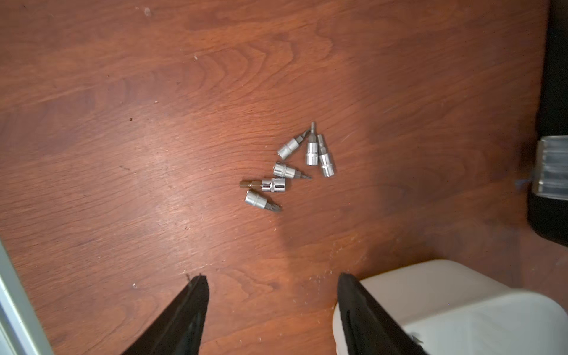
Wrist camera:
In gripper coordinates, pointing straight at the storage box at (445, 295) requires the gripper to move down.
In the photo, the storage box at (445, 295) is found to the right of the gripper.
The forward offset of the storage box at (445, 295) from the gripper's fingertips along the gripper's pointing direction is 28 millimetres.
